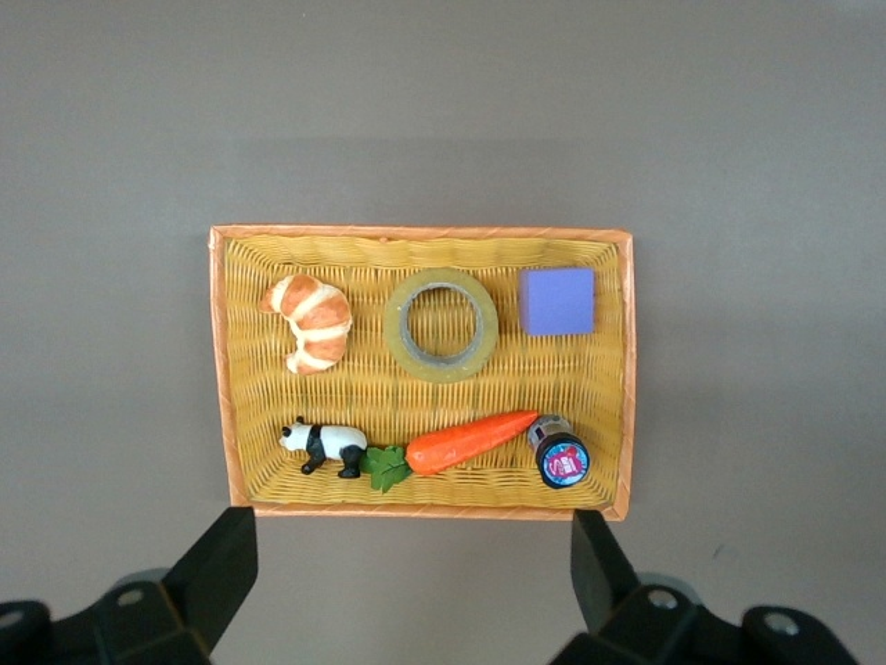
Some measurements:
- How far left or right of the fingertips is the basket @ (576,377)?
- Right: 0.146 meters.
- State the up/down offset of the purple cube from the gripper's pointing line in the gripper frame.
- Up: 0.073 meters.
- What's the left-right and up-down distance between where the gripper is pointing and the croissant?
- Left: 0.120 meters, then up: 0.063 meters.
- Sideways adjustment for the purple cube?
- Right: 0.110 meters.
- Suppose you drive the end effector forward by 0.6 meters. Would you still come up short of the tape? (yes/no)
- No.
